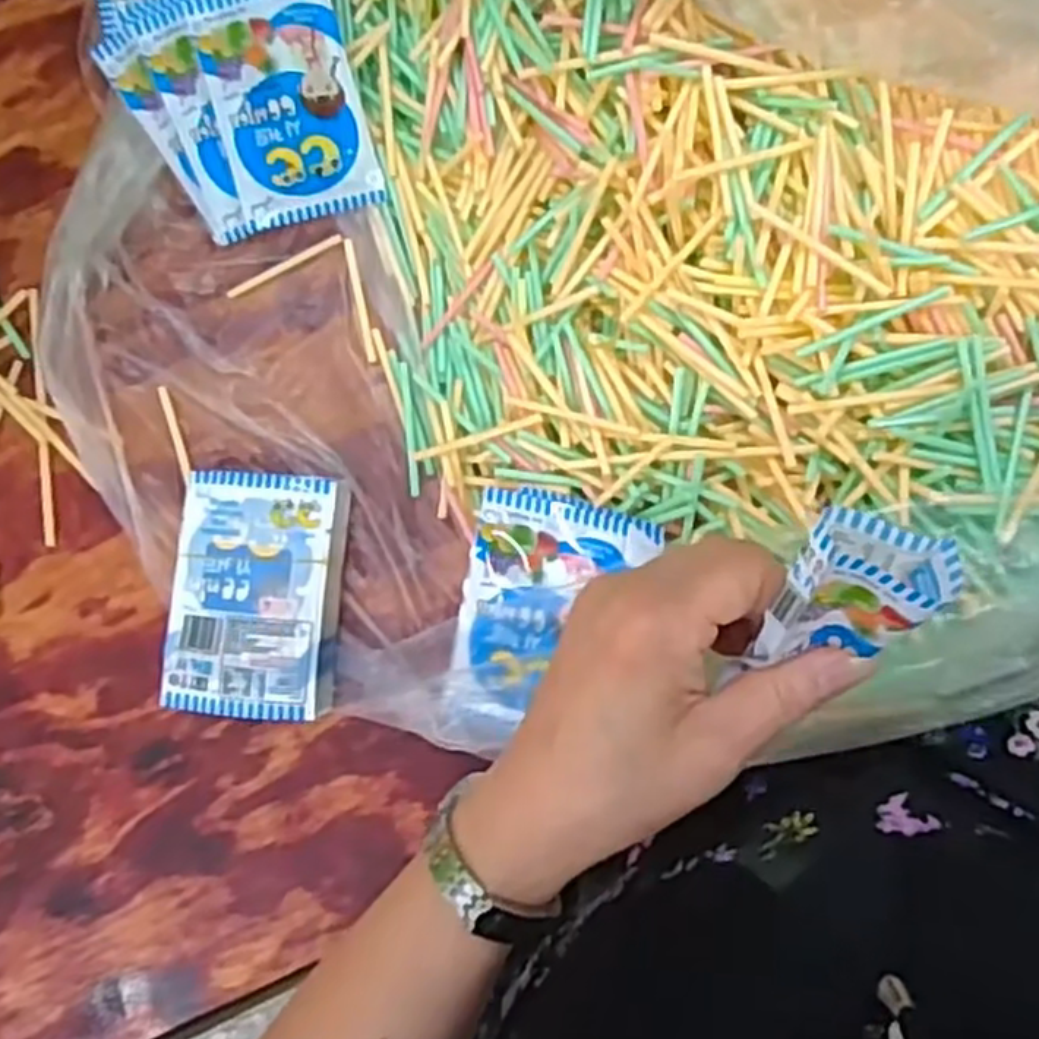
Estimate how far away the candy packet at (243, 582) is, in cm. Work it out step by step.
Opposite edges: (268, 472), (244, 721)
Physical span ≈ 11.2 cm
Apparent span = √((268 - 244)² + (721 - 472)²) = 250 px
Focal length ≈ 980 px
Depth = focal length · physical span / apparent span = 980 · 11.2 / 250 = 43.9 cm
